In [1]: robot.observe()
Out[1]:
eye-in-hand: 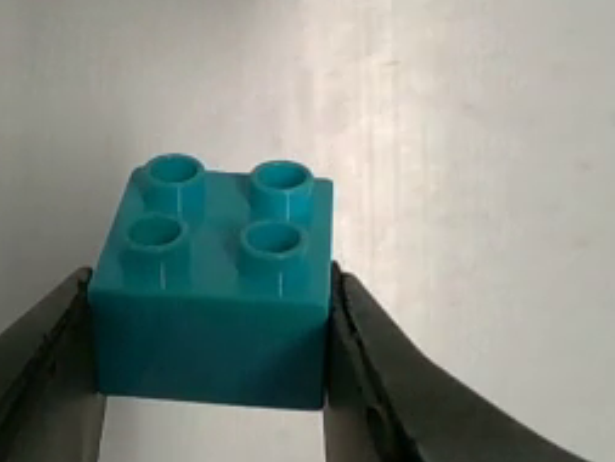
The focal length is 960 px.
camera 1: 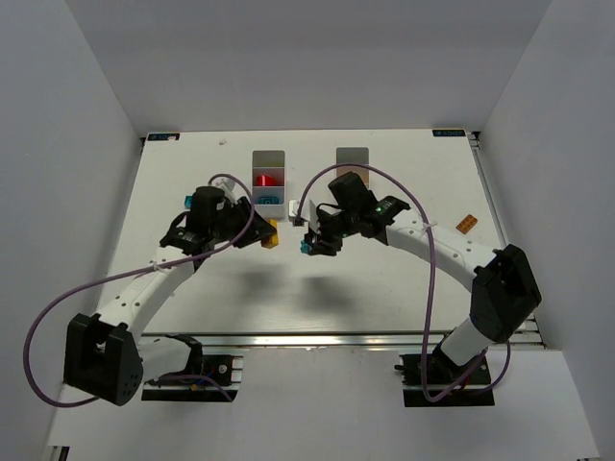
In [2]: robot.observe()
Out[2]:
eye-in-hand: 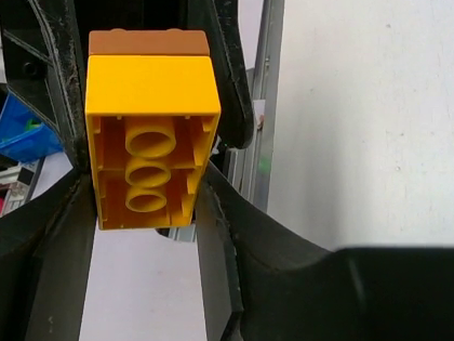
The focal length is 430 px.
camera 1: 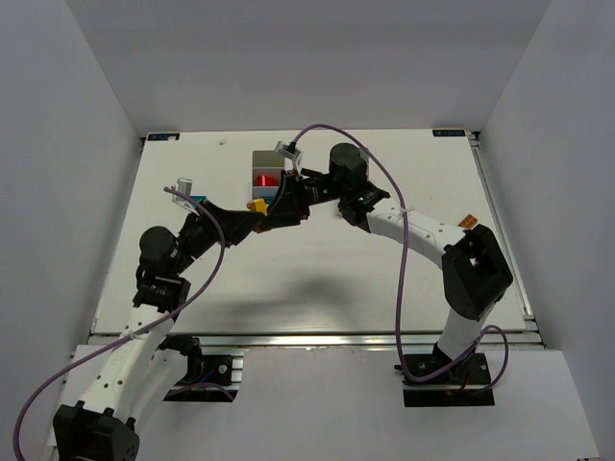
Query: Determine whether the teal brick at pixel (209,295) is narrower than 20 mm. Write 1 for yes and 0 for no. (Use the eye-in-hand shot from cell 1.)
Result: 0
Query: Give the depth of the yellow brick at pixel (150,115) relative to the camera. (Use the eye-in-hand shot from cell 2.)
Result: about 100 mm
